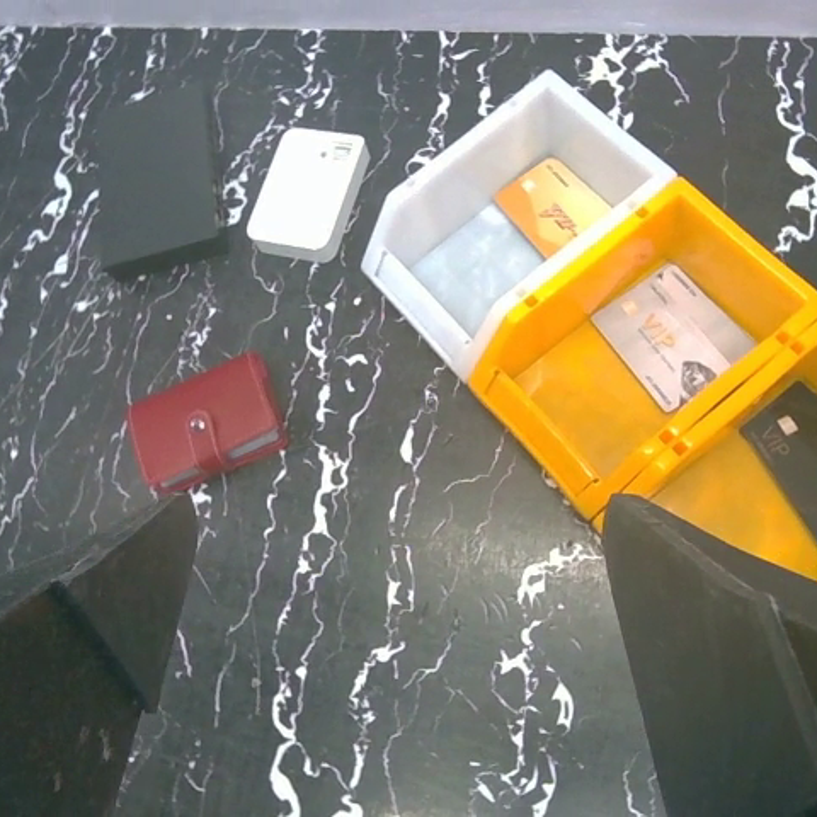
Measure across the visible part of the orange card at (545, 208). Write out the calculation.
Actual span ~ 5.7 cm
Opposite edges: (522, 229), (579, 179)
Span in the image = sqrt((579 - 522)**2 + (229 - 179)**2) = 76 px
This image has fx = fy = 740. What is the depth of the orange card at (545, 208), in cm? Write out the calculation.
Distance from the camera = focal length * actual span / span in the image = 740 * 5.7 / 76 = 55.5 cm
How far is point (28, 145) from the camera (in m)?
0.678
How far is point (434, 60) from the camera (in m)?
0.619
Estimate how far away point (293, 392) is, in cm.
55.0
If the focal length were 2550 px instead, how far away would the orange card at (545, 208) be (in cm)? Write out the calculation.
Distance from the camera = focal length * actual span / span in the image = 2550 * 5.7 / 76 = 191.2 cm
